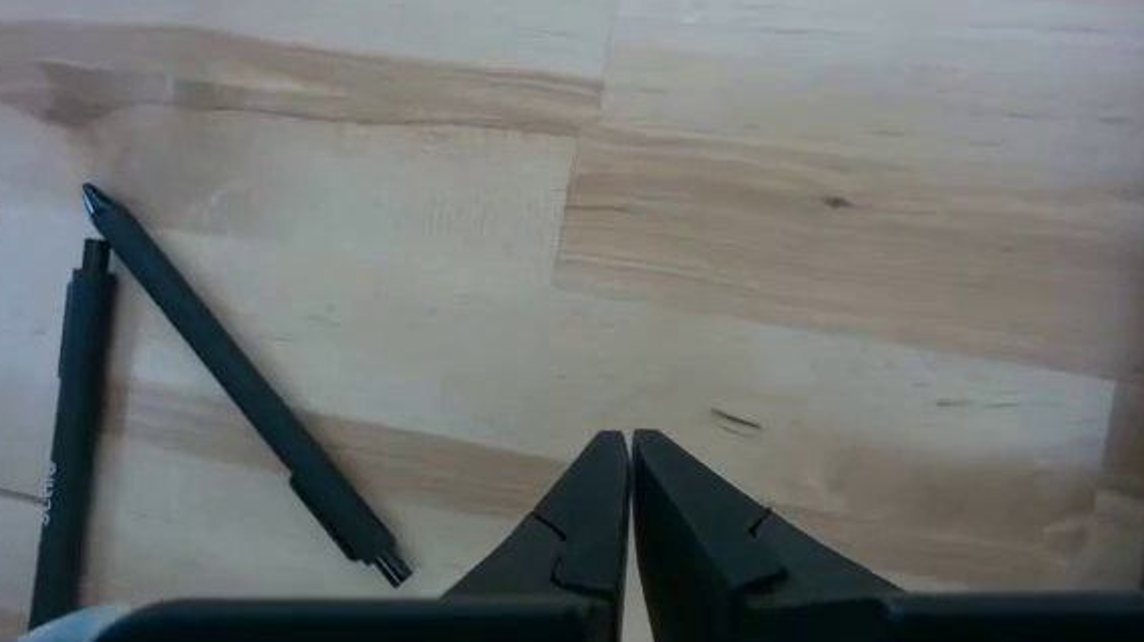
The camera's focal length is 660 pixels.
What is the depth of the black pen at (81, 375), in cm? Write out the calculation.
Actual span ~ 11.3 cm
Edges: (53, 619), (97, 239)
Apparent span = sqrt((97 - 53)**2 + (619 - 239)**2) = 383 px
Distance from the camera = focal length * actual span / apparent span = 660 * 11.3 / 383 = 19.5 cm
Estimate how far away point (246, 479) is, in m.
0.187
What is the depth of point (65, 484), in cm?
19.0
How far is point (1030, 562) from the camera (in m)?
0.157
